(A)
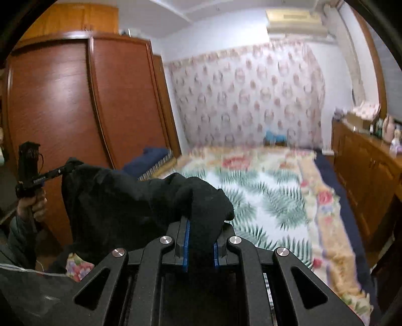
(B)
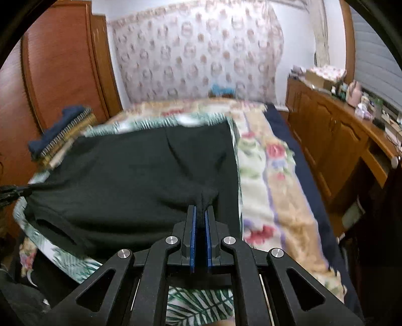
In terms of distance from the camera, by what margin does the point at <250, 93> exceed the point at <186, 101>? 40.7 cm
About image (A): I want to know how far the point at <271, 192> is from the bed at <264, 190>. 2.2 cm
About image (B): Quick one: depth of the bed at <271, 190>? 55.0 cm
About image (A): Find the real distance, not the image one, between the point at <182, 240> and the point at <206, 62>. 251.3 cm
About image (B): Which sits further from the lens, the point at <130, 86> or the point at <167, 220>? the point at <130, 86>
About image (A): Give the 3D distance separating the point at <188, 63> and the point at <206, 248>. 265.5 cm
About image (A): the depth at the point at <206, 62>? 193.8 cm
